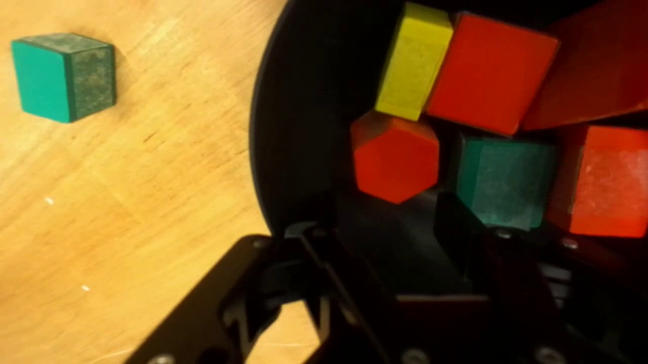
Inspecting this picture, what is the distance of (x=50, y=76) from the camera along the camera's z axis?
16.1 centimetres

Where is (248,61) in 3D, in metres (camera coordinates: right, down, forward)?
(-0.037, -0.060, 0.180)

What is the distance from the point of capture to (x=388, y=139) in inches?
5.49

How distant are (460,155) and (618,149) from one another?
0.051 metres

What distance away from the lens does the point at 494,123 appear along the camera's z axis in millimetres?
140

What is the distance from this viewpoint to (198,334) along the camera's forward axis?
81 mm

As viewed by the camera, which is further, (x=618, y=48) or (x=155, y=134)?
(x=155, y=134)

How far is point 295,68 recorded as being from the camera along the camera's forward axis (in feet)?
0.429

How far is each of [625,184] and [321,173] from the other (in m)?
0.111

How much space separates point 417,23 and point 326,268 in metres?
0.088

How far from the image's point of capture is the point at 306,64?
13.4 centimetres

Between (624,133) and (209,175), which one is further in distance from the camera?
(209,175)

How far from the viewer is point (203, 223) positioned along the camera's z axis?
9.08 inches

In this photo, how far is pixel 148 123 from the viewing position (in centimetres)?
20.4

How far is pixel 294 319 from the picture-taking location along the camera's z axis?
0.847 ft

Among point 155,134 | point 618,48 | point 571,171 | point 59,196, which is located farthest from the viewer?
point 59,196

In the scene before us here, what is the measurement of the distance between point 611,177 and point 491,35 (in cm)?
6.3

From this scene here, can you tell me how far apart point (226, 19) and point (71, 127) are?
0.377ft

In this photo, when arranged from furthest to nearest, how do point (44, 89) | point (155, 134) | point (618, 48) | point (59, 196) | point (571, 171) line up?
1. point (59, 196)
2. point (155, 134)
3. point (44, 89)
4. point (571, 171)
5. point (618, 48)

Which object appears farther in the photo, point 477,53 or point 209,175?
point 209,175

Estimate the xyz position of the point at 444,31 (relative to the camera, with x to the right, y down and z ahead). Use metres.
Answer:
(0.041, -0.052, 0.127)

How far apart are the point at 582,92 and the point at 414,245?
9.9cm

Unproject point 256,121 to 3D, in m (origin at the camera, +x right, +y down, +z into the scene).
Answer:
(-0.023, -0.021, 0.125)
